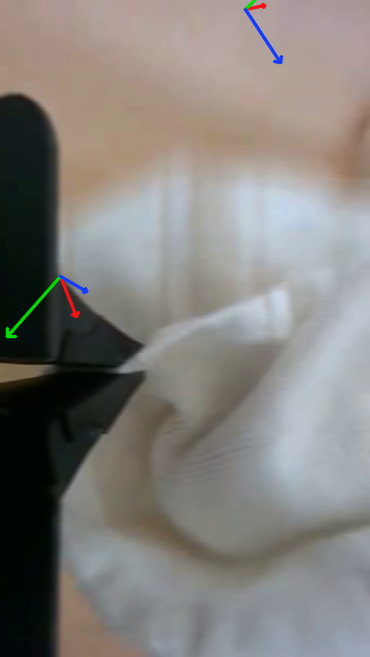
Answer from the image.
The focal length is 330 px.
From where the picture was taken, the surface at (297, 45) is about 24.9 centimetres away.
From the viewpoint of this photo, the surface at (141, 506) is 15.0 centimetres away.
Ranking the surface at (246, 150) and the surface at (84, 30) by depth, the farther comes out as the surface at (246, 150).
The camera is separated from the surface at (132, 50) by 19.0 centimetres.
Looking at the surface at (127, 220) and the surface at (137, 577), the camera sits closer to the surface at (137, 577).
